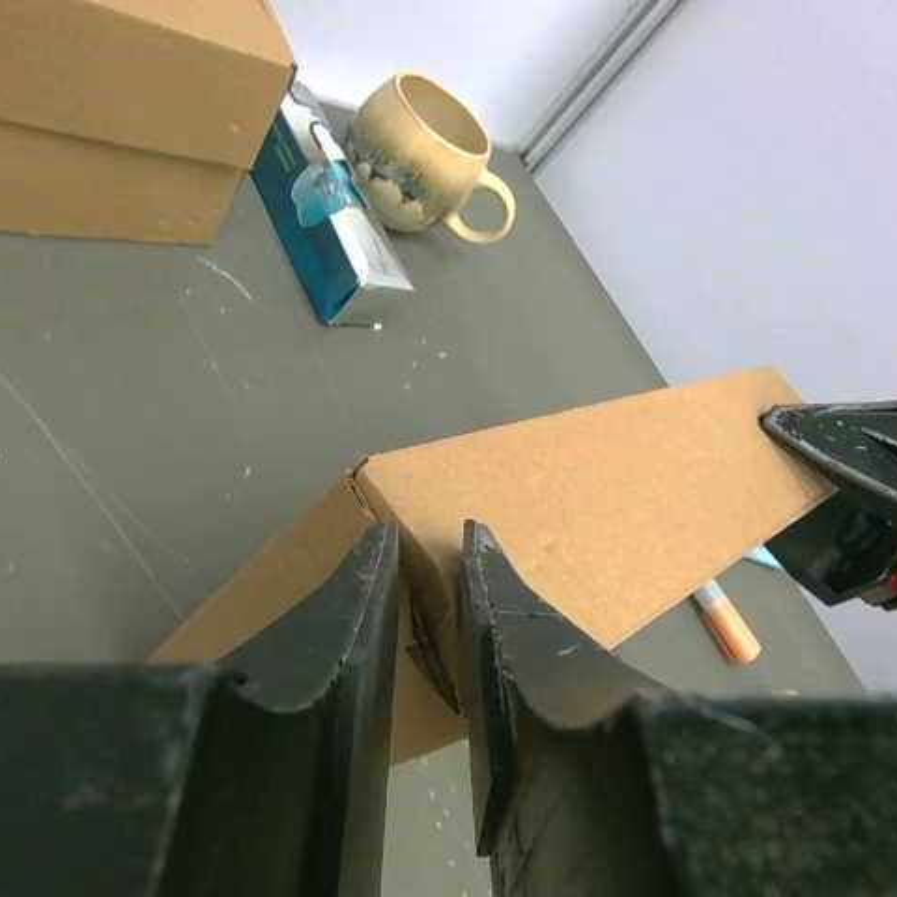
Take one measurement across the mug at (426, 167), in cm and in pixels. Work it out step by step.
Real span ≈ 11.5 cm
Endpoints: (390, 81), (454, 233)
Span in pixels = √((454 − 390)² + (233 − 81)²) = 165 px
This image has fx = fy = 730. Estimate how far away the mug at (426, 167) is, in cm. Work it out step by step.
Depth = focal length × real span ÷ span in pixels = 730 × 11.5 ÷ 165 = 50.9 cm
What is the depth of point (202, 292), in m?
0.413
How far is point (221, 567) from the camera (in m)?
0.331
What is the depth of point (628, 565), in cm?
18.3
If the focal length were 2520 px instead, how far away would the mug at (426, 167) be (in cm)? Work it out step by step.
Depth = focal length × real span ÷ span in pixels = 2520 × 11.5 ÷ 165 = 175.6 cm
